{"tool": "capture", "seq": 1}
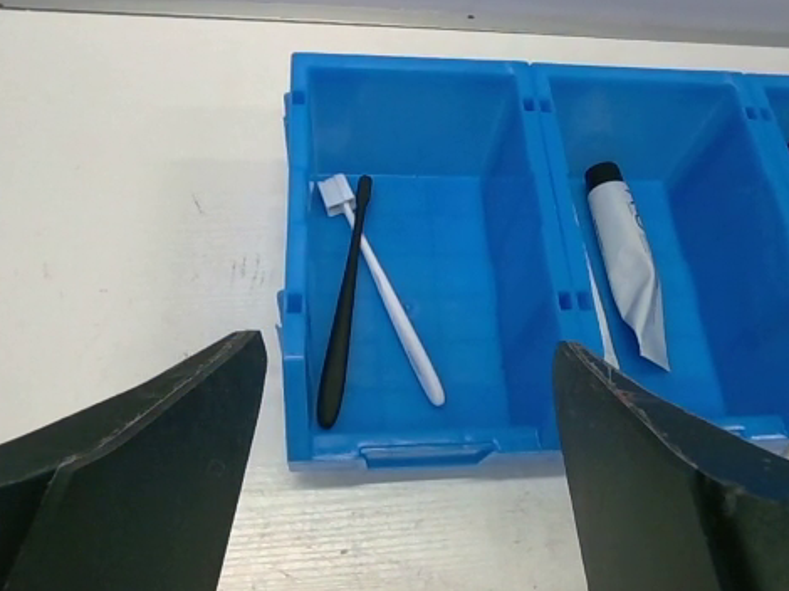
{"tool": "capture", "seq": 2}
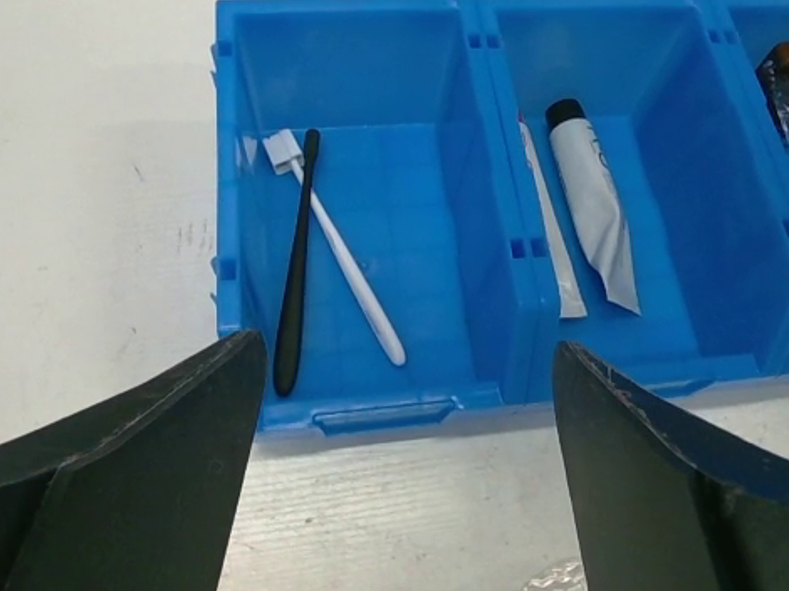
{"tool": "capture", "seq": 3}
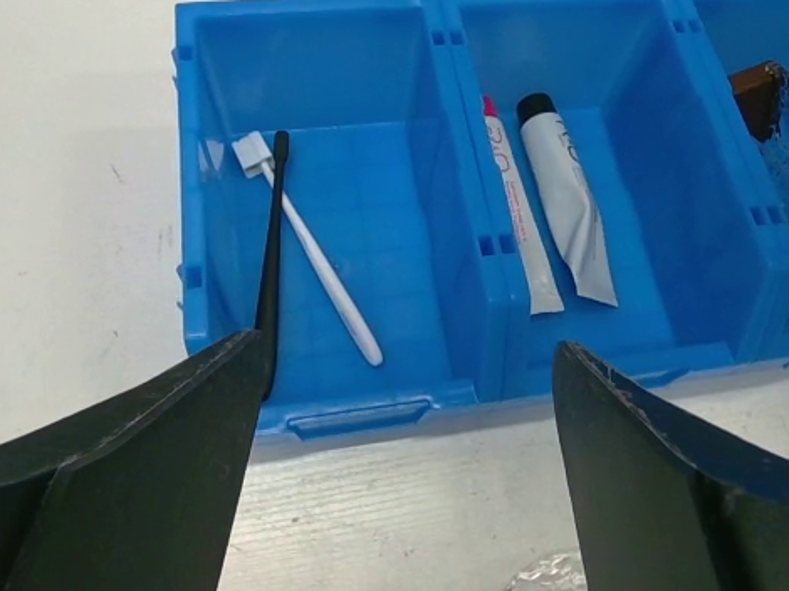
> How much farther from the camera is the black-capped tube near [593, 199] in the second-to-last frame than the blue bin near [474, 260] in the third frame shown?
0.109 metres.
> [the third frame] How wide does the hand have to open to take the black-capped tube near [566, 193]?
About 0.033 metres.
